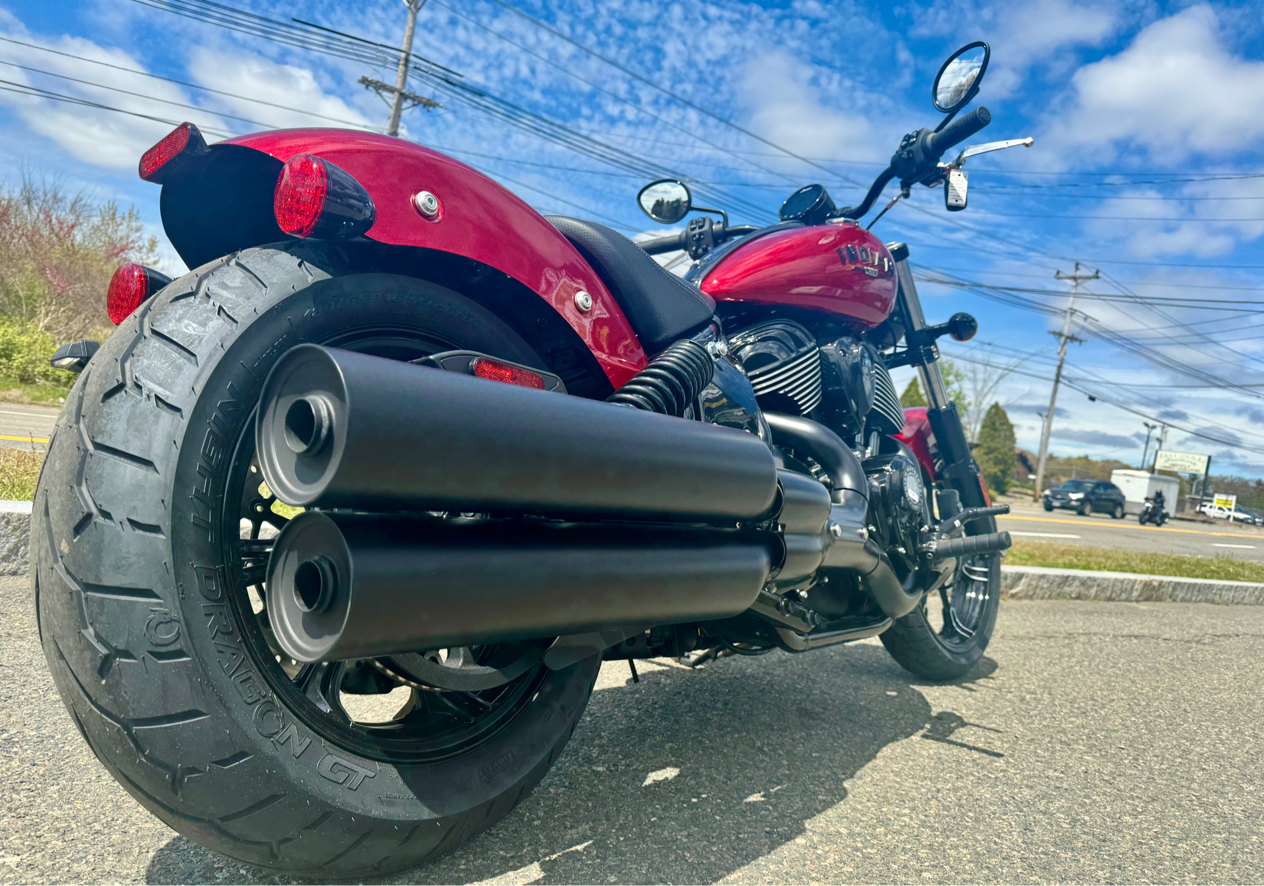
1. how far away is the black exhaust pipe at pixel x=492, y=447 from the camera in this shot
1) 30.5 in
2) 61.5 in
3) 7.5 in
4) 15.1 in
1
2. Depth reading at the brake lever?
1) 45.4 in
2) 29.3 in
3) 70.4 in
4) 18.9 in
3
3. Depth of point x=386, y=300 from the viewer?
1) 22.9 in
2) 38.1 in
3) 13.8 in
2
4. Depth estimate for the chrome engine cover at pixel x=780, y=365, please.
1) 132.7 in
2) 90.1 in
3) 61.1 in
3
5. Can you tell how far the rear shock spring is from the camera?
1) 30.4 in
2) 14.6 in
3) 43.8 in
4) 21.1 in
3
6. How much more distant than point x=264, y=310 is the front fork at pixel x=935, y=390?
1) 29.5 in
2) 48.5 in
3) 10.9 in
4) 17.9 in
2
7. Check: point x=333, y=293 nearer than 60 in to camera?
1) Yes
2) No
1
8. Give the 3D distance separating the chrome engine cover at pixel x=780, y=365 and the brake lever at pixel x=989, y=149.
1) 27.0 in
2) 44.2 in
1
